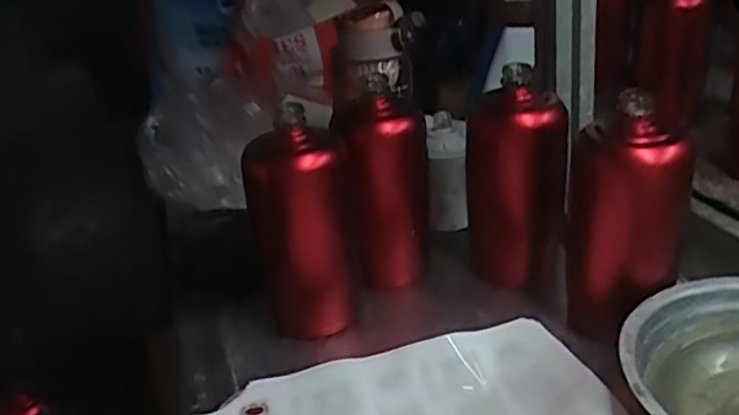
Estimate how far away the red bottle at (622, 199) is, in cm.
51.4
